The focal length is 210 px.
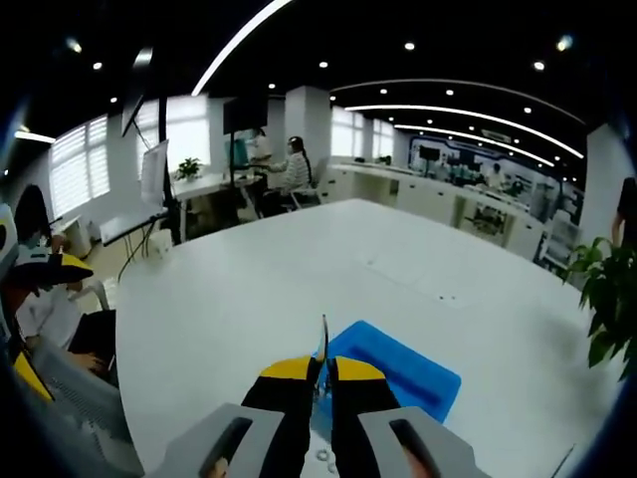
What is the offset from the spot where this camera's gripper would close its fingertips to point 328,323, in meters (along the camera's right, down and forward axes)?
(0.009, 0.052, 0.217)

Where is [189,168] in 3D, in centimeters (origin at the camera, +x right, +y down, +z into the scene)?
(-180.2, -119.4, 230.4)

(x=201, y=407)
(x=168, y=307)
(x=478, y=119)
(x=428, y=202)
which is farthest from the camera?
(x=478, y=119)

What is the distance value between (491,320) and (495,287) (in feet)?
0.52

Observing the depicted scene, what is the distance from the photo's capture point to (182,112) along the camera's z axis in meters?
2.63

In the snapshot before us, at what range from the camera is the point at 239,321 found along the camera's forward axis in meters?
0.33

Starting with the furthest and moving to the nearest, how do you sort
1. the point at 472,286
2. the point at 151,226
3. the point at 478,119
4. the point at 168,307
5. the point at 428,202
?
the point at 478,119, the point at 428,202, the point at 151,226, the point at 472,286, the point at 168,307

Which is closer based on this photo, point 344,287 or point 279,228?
point 344,287

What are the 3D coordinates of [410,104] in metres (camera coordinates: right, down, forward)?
(2.032, -3.442, 3.541)

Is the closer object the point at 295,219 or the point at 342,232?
the point at 342,232

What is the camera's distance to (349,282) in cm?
44.6

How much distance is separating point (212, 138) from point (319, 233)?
408.8 cm

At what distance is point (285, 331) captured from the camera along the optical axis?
0.32 metres

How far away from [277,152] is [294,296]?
180.32 inches

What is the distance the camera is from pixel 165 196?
63.1 cm

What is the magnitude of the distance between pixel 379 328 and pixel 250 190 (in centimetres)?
223.1

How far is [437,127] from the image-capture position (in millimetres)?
4525

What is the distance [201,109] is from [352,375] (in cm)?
464.6

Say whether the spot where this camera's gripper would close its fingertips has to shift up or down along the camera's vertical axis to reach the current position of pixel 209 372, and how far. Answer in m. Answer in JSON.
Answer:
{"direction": "down", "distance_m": 0.103}

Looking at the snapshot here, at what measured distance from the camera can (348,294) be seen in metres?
0.41

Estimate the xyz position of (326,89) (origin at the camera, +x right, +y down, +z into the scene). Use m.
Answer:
(0.122, -3.391, 3.301)

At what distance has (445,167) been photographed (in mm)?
4351

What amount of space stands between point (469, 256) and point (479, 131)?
228.39 inches

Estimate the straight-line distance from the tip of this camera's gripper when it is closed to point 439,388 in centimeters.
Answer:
19.8

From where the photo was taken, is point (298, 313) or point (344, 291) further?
point (344, 291)

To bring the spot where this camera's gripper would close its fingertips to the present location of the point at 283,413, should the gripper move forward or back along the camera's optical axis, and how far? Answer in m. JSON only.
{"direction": "back", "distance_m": 0.072}

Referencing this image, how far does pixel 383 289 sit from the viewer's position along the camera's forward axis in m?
0.43
